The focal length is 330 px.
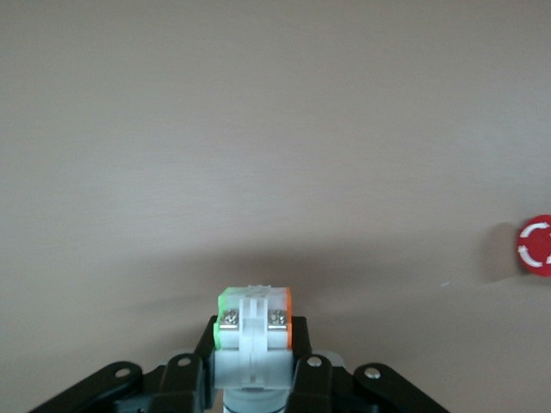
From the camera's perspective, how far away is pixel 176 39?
0.661 ft

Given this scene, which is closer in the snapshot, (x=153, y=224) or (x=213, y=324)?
(x=213, y=324)

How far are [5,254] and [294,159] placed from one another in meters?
0.18

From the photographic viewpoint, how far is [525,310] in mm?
219

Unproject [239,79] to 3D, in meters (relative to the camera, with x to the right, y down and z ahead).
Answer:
(-0.024, -0.080, 0.205)

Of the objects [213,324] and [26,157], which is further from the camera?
[26,157]

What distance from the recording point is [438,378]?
212 millimetres

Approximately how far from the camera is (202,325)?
0.653 ft

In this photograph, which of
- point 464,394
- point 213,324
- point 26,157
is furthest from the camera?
point 464,394

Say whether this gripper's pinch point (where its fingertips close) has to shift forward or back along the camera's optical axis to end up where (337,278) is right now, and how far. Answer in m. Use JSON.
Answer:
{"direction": "forward", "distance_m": 0.043}

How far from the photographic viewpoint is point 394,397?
0.318 feet

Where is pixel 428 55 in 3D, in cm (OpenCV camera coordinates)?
(9.8, -10.1, 21.7)

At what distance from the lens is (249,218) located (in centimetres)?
20.3

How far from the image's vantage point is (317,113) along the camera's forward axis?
0.21 meters

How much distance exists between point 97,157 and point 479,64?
251mm

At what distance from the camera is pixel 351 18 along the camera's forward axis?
0.21 metres

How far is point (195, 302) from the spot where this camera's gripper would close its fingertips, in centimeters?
5.3

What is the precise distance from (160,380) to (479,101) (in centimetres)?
24.1

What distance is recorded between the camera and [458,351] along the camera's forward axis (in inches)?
8.42

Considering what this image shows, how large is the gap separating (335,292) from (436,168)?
0.339 feet

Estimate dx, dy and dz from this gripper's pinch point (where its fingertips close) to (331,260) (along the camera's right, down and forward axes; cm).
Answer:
(4.4, -3.1, 4.3)

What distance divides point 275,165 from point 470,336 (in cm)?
16.8

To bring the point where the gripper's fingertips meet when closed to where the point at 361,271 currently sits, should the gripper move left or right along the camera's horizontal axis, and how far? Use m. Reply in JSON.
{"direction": "right", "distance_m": 0.062}

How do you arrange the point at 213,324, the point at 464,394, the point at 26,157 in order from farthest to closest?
the point at 464,394 → the point at 26,157 → the point at 213,324

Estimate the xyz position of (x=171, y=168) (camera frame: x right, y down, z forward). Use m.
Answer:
(-0.064, -0.025, 0.199)

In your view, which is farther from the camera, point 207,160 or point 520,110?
point 520,110

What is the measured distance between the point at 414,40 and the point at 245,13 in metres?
0.11
